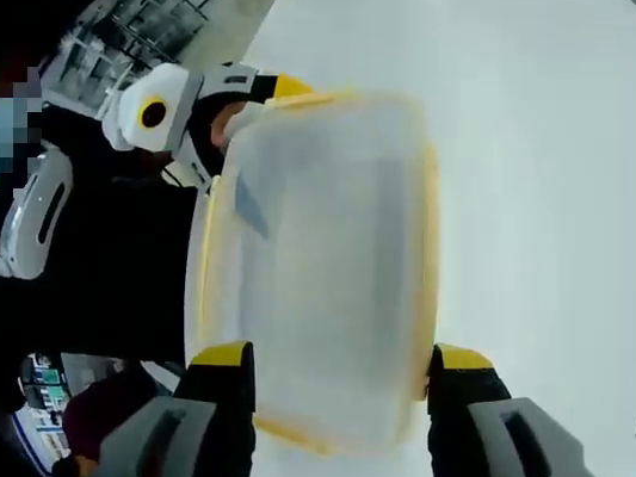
| distance camera to the spot at [277, 222] | 235 millimeters. |
| the spot at [164, 87] depth (from camera) | 144 millimeters. |
| camera-to-spot at [271, 301] distance | 223 millimeters. |
| farther target (the spot at [409, 66], the spot at [343, 38]) | The spot at [343, 38]. |
| the spot at [333, 98] depth | 137 millimeters. |
| real distance the spot at [456, 86] to the spot at [271, 301] | 268 millimeters. |
| Euclidean the spot at [164, 87]–the spot at [409, 66] | 233 millimeters. |
| the spot at [333, 98]–the spot at [343, 38] distance | 214 millimeters. |
